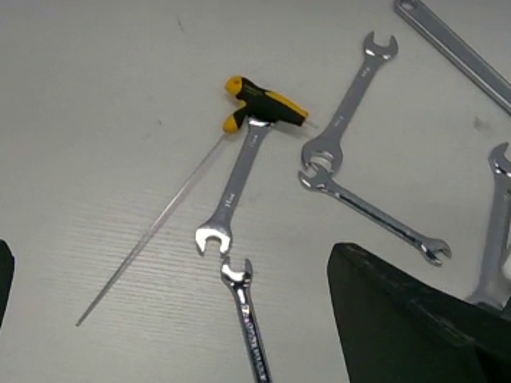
Query: Suppose the picture is mirrored top-to-bottom. Is the short double-ended wrench at x=321, y=154 then to the left or right of the short silver wrench at x=216, y=229?
Result: Right
Query: Reading the image from right to left, which do you come to first, the short silver wrench at x=216, y=229 or the short double-ended wrench at x=321, y=154?
Result: The short double-ended wrench
